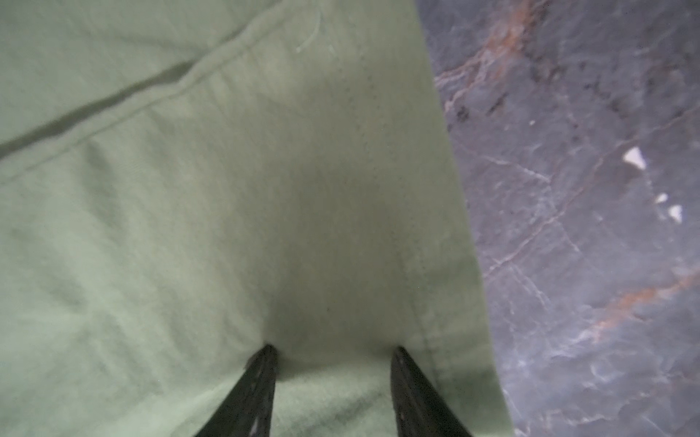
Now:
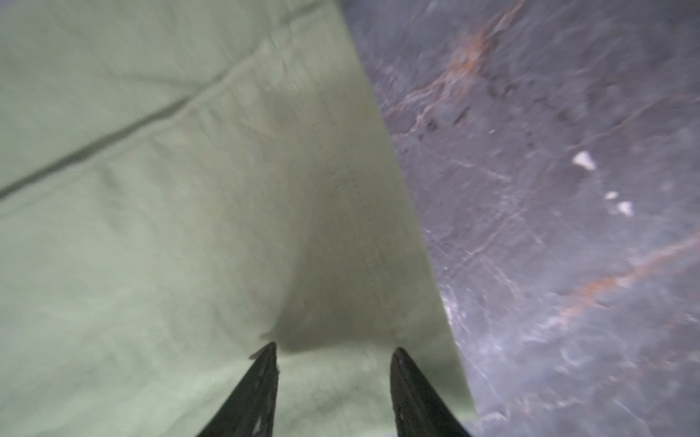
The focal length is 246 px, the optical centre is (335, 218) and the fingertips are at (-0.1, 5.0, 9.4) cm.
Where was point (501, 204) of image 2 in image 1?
[537, 207]
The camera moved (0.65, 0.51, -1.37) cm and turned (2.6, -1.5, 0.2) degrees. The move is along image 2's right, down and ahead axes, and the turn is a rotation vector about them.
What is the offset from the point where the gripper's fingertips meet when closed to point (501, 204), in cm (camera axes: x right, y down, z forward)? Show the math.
Same point in image 1: (537, 207)
Lens distortion: small
Corrected for the turn = (537, 207) rotated by (-2.6, 1.5, -0.2) degrees = (548, 217)
Disparity in x = 548 - 501 = 47 px
Pixels from centre = 548 - 335 = 213 px
Depth = (focal length * move right - pixels from centre * move ahead) / disparity = (246 * 0.65 - 213 * (-1.37)) / 47 = (159.9 - (-291.81)) / 47 = 451.71 / 47 = 9.6 cm
Right of the camera = (x - centre x) * depth / focal length = (501 - 335) * 9.6 / 246 = 6.5 cm
Down from the camera = (y - centre y) * depth / focal length = (204 - 218) * 9.6 / 246 = -0.5 cm
From the fingertips = (right, down, depth) - fingertips = (6.5, -0.5, 9.6) - (-0.1, 5.0, 9.4) = (6.6, -5.5, 0.2) cm
Between the fingers? no
